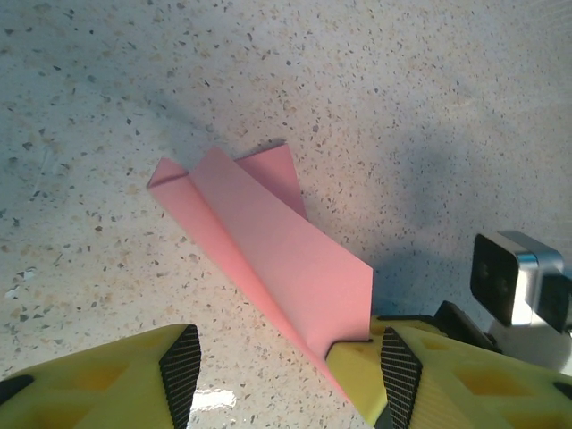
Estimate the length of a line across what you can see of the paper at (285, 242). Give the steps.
Actual span ≈ 12.6 cm
Edges: (205, 155), (367, 330)
Apparent span = sqrt((367 - 205)^2 + (330 - 155)^2) = 238 px
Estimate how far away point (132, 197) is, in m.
0.15
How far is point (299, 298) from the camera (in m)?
0.18
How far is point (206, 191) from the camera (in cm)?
16.3
